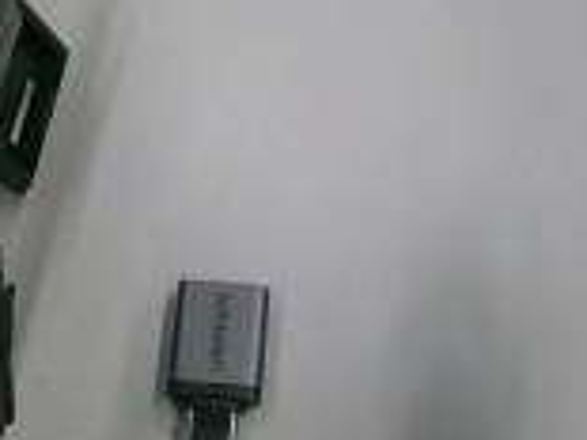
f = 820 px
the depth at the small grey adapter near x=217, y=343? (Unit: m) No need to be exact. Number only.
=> 0.13
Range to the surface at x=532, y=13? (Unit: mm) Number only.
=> 161
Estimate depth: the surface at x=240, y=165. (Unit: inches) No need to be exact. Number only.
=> 6
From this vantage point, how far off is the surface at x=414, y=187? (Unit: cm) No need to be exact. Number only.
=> 15
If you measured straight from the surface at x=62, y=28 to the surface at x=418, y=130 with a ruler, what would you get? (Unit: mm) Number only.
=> 69
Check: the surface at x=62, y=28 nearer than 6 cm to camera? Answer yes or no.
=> no
